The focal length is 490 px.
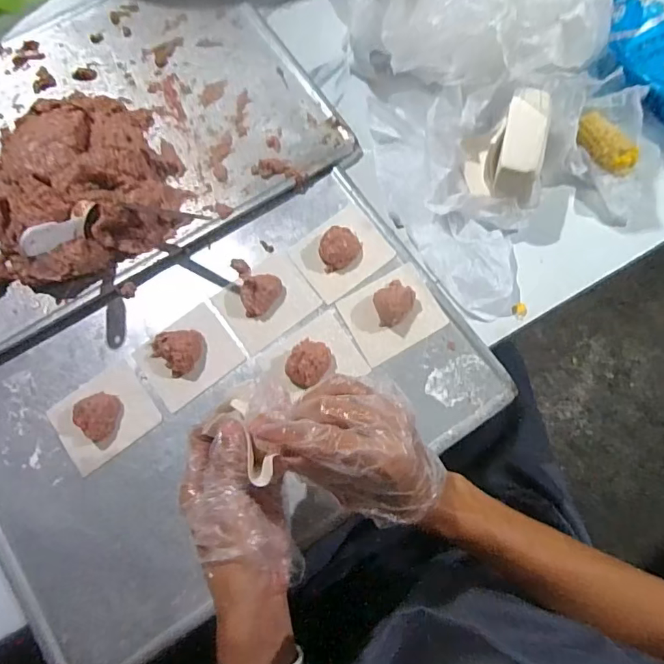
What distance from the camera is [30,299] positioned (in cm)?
47.5

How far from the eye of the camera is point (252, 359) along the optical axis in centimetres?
46.0

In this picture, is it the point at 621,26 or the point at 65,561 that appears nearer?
the point at 65,561

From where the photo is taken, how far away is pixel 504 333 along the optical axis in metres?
0.460

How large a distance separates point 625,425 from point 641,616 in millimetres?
929

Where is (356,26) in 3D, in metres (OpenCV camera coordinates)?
(0.025, -0.294, 0.508)

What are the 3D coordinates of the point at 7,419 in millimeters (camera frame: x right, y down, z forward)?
(-300, 83, 443)

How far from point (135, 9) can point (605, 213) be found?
0.562 metres

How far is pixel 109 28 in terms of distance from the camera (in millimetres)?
582

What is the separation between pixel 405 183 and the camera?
0.507 m

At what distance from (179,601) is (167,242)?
0.332m

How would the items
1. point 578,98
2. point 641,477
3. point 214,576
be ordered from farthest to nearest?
1. point 641,477
2. point 578,98
3. point 214,576

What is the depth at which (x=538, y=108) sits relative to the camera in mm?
459

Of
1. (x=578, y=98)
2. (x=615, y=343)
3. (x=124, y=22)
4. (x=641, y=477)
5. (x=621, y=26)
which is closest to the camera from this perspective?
(x=578, y=98)

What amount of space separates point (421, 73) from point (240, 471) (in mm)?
435

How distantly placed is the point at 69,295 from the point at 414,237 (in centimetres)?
33.6

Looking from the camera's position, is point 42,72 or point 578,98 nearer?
point 578,98

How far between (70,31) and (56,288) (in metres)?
0.316

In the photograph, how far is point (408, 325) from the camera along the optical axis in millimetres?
463

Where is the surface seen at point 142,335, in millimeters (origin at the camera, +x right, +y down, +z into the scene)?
(-183, 7, 471)

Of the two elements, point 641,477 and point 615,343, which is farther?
point 615,343

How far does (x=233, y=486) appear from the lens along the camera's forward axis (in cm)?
28.8

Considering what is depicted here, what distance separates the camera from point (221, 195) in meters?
0.513
